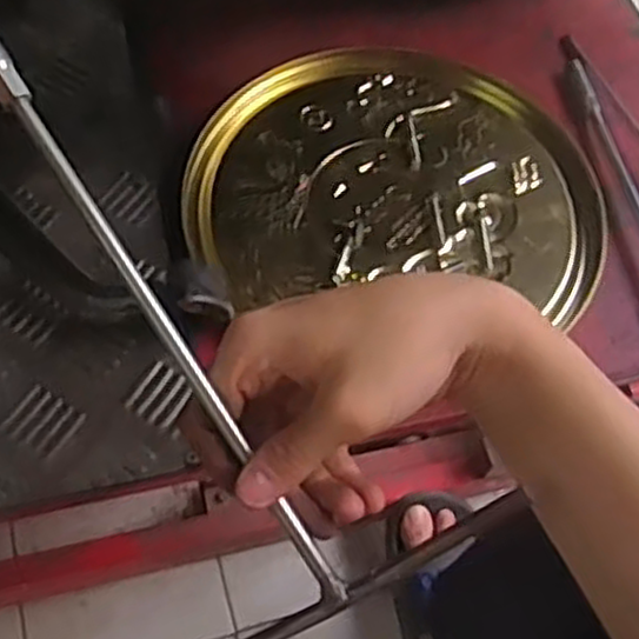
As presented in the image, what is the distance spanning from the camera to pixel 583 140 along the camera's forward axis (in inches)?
23.33

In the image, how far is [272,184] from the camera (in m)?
0.56

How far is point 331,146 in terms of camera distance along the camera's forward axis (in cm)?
57.3

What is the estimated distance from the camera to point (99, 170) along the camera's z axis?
561 millimetres

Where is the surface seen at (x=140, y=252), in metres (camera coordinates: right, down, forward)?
(-0.109, -0.041, 0.529)

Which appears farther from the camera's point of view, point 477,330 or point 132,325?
point 132,325

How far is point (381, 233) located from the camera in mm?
539

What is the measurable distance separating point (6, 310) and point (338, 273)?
0.639 ft

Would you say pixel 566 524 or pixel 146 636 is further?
pixel 146 636

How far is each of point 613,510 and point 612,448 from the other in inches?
0.93

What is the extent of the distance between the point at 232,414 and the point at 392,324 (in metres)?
0.07

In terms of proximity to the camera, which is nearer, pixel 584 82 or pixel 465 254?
pixel 465 254

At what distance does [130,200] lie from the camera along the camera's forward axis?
0.55 meters

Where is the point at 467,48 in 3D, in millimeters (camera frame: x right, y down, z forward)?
(110, -200, 638)

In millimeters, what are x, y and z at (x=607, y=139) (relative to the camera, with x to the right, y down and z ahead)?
(195, -122, 589)

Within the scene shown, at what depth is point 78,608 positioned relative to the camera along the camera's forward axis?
86.2cm

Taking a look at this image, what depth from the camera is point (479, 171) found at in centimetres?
56.5

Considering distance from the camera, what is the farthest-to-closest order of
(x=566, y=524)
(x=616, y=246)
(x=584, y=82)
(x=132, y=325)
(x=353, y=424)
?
1. (x=584, y=82)
2. (x=616, y=246)
3. (x=132, y=325)
4. (x=566, y=524)
5. (x=353, y=424)

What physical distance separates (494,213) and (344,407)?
27.7cm

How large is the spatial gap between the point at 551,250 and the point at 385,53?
0.617 feet

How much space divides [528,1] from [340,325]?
440 mm

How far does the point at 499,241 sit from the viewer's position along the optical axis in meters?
0.54

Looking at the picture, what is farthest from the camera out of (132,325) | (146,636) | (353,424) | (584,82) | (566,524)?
(146,636)
